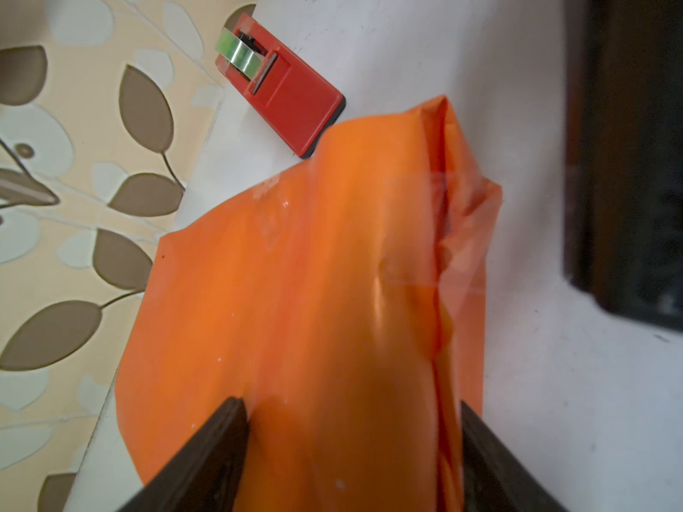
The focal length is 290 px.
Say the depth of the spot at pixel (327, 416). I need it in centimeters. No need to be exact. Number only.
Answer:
7
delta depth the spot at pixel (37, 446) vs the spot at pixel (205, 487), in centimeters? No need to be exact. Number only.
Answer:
35
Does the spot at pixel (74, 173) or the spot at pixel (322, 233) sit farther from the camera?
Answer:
spot at pixel (74, 173)
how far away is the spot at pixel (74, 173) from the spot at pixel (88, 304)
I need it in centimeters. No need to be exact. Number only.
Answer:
18
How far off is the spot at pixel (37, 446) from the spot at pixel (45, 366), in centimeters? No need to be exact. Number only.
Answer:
11
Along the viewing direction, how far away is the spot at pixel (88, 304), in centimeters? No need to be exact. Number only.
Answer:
44
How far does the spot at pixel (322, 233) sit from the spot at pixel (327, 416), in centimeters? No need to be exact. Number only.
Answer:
5
